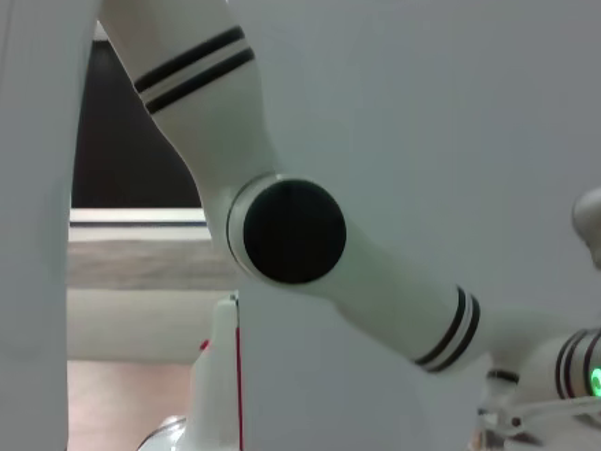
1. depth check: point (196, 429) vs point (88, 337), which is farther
Point (88, 337).
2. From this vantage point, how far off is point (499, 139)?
Approx. 2.5 ft.
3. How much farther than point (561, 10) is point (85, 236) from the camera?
Approx. 11.3 ft.
